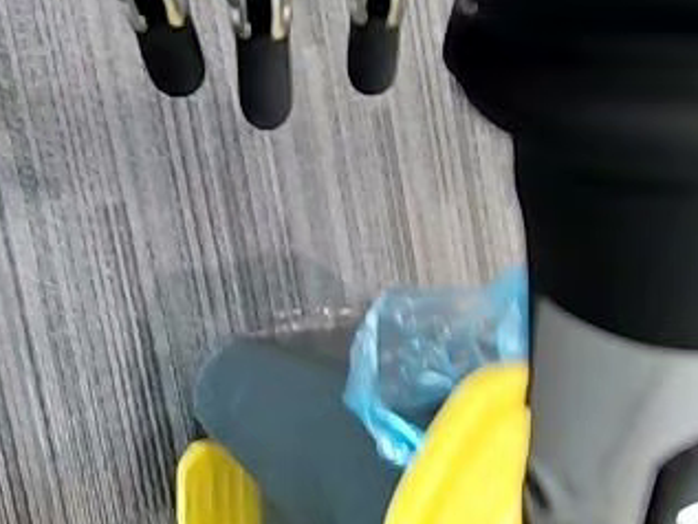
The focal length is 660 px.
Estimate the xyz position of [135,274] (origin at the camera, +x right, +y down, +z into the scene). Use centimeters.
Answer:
(-19.3, 1.0, 60.1)

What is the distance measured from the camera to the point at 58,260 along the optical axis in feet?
1.88

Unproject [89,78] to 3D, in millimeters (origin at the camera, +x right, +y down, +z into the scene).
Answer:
(-230, -164, 578)

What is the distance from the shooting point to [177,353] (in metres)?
0.62

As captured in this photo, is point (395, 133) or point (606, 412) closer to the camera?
point (606, 412)

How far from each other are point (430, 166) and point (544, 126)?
27.31 inches

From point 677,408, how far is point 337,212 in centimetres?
61.4

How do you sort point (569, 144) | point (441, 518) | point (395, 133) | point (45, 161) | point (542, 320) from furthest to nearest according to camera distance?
point (395, 133) → point (45, 161) → point (441, 518) → point (542, 320) → point (569, 144)

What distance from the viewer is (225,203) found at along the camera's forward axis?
2.090ft

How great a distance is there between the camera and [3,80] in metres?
0.55

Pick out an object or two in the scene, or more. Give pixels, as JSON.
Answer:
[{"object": "large grey trash can", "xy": [307, 456]}]

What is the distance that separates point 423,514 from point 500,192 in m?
0.61

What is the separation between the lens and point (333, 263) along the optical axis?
2.267 feet

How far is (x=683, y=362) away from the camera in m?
0.08

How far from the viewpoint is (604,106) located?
61mm

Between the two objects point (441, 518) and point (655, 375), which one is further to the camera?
point (441, 518)

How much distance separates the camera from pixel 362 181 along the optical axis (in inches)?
27.70

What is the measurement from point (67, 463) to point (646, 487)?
582 millimetres
